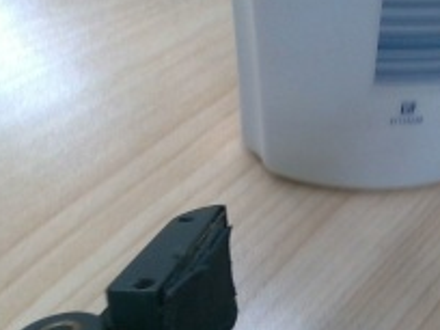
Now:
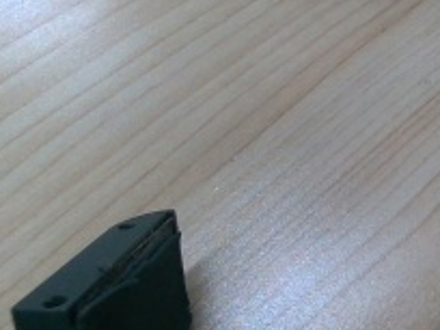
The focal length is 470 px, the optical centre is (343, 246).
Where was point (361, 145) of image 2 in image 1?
[330, 306]
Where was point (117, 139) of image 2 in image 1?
hidden
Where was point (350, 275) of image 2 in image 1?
out of view
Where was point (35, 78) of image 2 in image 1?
[61, 258]
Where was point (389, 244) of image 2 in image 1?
out of view
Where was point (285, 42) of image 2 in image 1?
[266, 215]
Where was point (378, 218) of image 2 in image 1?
out of view
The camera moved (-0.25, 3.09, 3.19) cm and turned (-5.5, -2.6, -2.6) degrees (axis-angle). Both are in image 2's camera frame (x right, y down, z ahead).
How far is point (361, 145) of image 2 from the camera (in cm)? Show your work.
Same point in image 1: (330, 306)
Lens distortion: small
With the camera's turn undone = (330, 306) rotated by (5.5, 2.6, 2.6) degrees = (350, 260)
Disparity in y = 260 - 145 = 115 px
Pixels from centre = 260 - 246 = 14 px
Depth = (focal length · move down - pixels from centre · move ahead) / disparity = (470 · 3.09 - 14 · 3.19) / 115 = (1452.3 - 44.66) / 115 = 1407.64 / 115 = 12.2 cm
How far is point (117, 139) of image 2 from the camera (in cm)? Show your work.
Same point in image 1: hidden, so can't triangulate
Depth ≈ 12.1 cm
